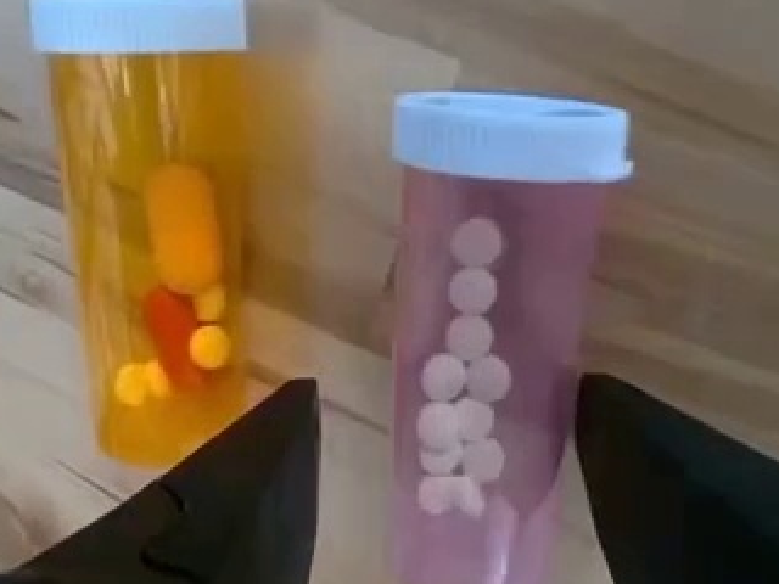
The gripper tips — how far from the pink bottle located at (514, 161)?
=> 38 millimeters
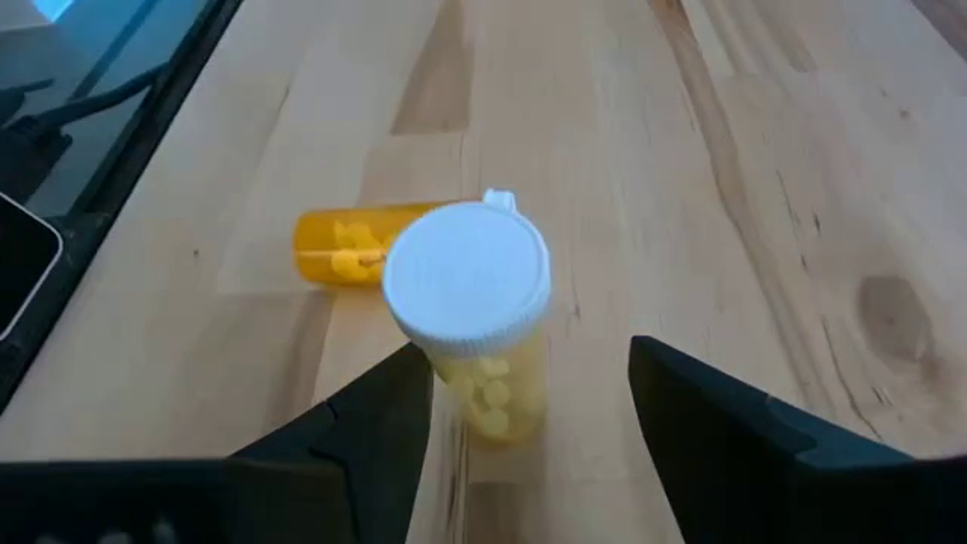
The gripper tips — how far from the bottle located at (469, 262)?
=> 43 millimeters
